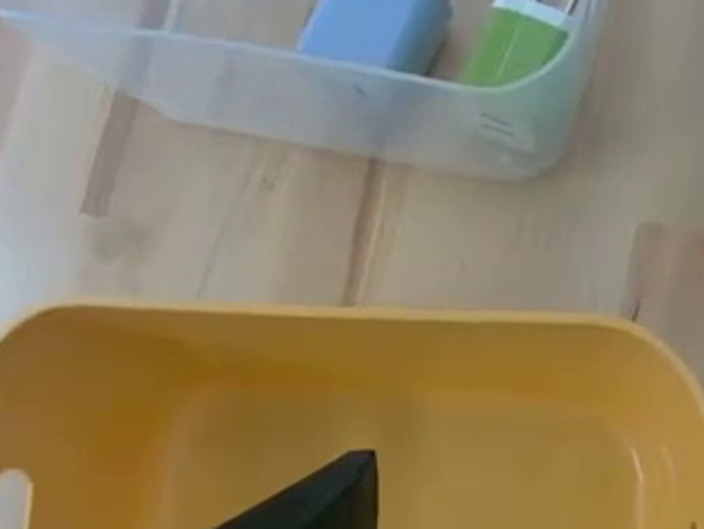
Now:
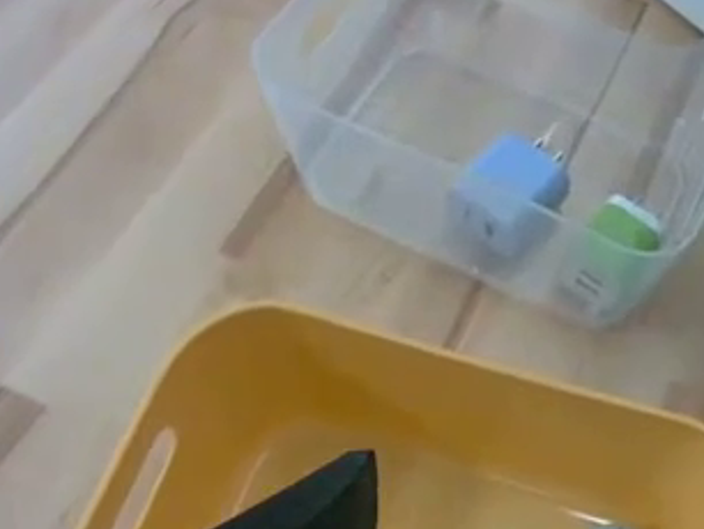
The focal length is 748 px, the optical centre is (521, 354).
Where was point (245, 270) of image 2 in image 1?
[112, 226]
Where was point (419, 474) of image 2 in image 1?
[351, 419]
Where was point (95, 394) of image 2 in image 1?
hidden
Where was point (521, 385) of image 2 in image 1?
[374, 321]
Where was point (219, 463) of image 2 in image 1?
[119, 468]
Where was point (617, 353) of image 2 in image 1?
[563, 203]
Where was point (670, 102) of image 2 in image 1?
out of view
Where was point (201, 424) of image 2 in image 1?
[60, 445]
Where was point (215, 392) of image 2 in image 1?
[57, 408]
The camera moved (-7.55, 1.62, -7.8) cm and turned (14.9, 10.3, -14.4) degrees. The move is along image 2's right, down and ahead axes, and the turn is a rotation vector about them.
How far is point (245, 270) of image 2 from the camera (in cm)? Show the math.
Match in image 1: (112, 226)
Lens distortion: small
Without the rotation = (112, 226) rotated by (-14.9, -10.3, 14.4) degrees = (-40, 292)
Parallax in x = -40 - 245 = -285 px
Pixels from centre = -40 - 521 = -561 px
Depth = (focal length * move right - pixels from centre * move ahead) / parallax = (748 * (-7.55) - (-561) * (-7.8)) / (-285) = (-5647.4 - 4375.8) / (-285) = -10023.2 / (-285) = 35.2 cm
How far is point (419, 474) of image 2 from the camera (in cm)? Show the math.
Match in image 1: (351, 419)
Lens distortion: small
Without the rotation = (351, 419) rotated by (-14.9, -10.3, 14.4) degrees = (151, 564)
Parallax in x = 151 - 419 = -268 px
Pixels from centre = 151 - 521 = -370 px
Depth = (focal length * move right - pixels from centre * move ahead) / parallax = (748 * (-7.55) - (-370) * (-7.8)) / (-268) = (-5647.4 - 2886) / (-268) = -8533.4 / (-268) = 31.8 cm
